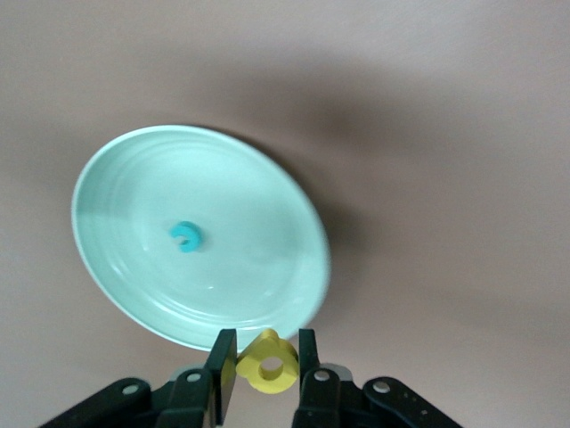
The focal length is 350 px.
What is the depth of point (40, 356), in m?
0.388
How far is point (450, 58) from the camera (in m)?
0.193
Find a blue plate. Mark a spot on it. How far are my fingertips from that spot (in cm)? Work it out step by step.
Where the fingertips would meet: pixel (266, 348), depth ≈ 16.4 cm
Blue plate: pixel (199, 235), depth ≈ 26.8 cm
Ahead = object depth - fingertip depth = 26.8 - 16.4 = 10.4 cm
Right of the fingertips ≈ -5.9 cm
Down from the fingertips ≈ -4.8 cm
Total distance = √(ahead² + right² + down²) = √(10.4² + (-5.9)² + (-4.8)²) = 12.9 cm
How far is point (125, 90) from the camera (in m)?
0.232
